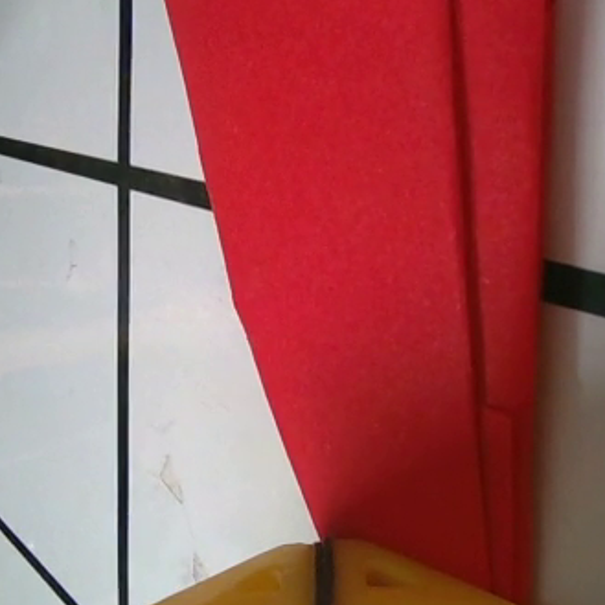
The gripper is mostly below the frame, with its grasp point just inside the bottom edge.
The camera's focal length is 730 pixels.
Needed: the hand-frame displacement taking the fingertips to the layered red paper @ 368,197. 0.4cm to the right / 4.9cm up / 0.7cm forward
